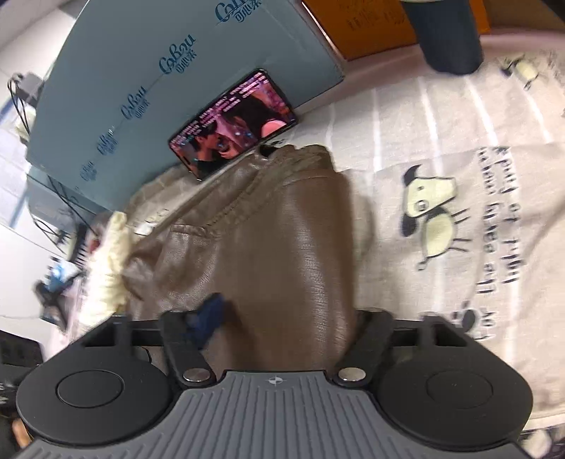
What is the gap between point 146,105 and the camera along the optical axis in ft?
0.90

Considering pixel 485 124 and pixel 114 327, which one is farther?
pixel 485 124

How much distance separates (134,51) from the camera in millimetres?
210

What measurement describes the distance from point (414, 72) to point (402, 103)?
0.166 feet

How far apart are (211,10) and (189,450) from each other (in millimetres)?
300

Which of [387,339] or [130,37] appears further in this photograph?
[130,37]

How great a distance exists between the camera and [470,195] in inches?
4.37

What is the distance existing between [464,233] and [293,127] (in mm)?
215

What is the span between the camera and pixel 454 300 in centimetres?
9.8

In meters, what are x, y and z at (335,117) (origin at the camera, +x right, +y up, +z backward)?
(0.061, 0.114, -0.237)

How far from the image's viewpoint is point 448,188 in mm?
123

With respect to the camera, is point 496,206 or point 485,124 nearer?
point 496,206

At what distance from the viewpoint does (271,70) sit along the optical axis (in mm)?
247

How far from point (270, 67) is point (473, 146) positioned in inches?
8.39

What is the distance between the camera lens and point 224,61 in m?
0.24

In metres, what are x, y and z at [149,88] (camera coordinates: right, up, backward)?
(-0.147, 0.173, -0.254)

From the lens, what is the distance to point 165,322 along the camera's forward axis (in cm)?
8.4
